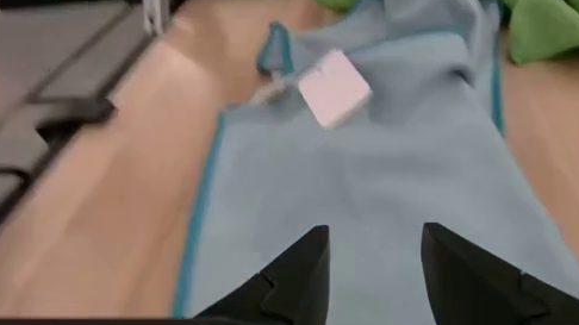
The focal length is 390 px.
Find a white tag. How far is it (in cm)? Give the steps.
Pixel: (334, 88)
Opposite edges: (310, 106), (356, 70)
Span in pixels = sqrt((356 - 310)^2 + (106 - 70)^2) = 58 px
Real span: about 3.5 cm
Distance from the camera = focal length * real span / span in pixels = 390 * 3.5 / 58 = 23.5 cm
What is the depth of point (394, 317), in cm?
17.3
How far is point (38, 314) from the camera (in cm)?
19.5
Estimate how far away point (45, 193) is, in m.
0.261
